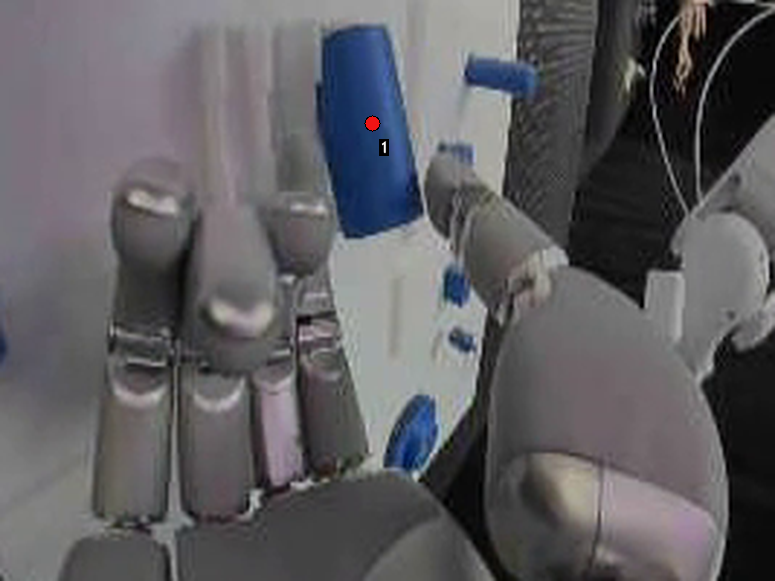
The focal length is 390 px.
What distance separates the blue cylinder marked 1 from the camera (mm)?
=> 131 mm.
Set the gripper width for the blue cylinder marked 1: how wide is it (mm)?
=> 29 mm.
